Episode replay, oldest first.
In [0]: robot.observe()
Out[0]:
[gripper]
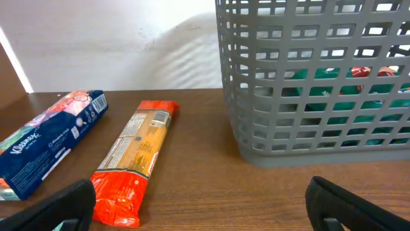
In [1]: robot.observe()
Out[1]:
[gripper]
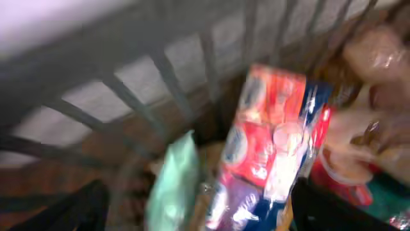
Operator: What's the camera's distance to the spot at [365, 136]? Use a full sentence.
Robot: The estimated depth of the spot at [365, 136] from the camera is 23.0cm.
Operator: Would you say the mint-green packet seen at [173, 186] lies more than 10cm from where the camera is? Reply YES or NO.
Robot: YES
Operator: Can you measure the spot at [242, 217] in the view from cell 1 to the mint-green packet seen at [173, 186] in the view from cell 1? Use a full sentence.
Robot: The mint-green packet seen at [173, 186] in the view from cell 1 lies at a distance from the spot at [242, 217] in the view from cell 1 of about 10.5cm.
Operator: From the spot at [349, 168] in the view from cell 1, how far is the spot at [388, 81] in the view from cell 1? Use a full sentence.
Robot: The actual distance between the spot at [349, 168] in the view from cell 1 and the spot at [388, 81] in the view from cell 1 is close to 10.8cm.
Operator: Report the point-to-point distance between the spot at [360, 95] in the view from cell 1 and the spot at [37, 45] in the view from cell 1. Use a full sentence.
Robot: From the spot at [360, 95] in the view from cell 1 to the spot at [37, 45] in the view from cell 1 it is 30.7cm.
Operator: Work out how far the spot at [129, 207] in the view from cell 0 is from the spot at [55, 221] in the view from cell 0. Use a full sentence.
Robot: As the crow flies, the spot at [129, 207] in the view from cell 0 to the spot at [55, 221] in the view from cell 0 is 20.5cm.
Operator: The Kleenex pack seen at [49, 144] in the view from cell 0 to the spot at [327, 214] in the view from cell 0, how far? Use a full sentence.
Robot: The Kleenex pack seen at [49, 144] in the view from cell 0 and the spot at [327, 214] in the view from cell 0 are 39.2cm apart.
